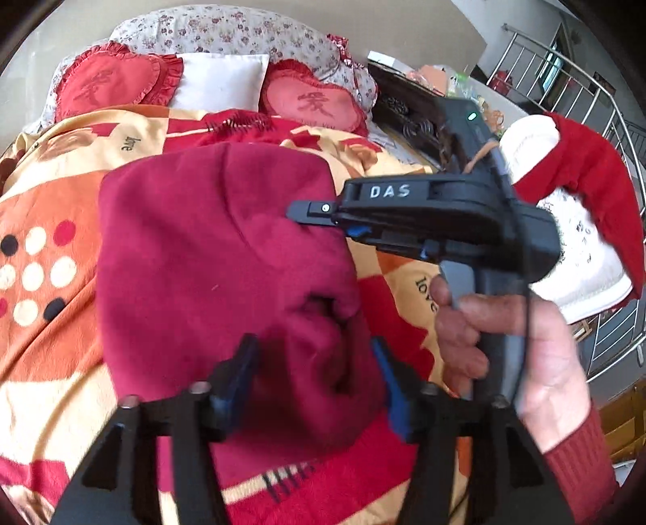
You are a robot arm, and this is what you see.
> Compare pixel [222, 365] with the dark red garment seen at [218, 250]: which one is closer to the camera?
Pixel [222, 365].
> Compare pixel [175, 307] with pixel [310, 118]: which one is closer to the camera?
Pixel [175, 307].
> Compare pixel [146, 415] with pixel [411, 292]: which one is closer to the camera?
Pixel [146, 415].
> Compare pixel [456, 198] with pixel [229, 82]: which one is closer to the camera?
Pixel [456, 198].
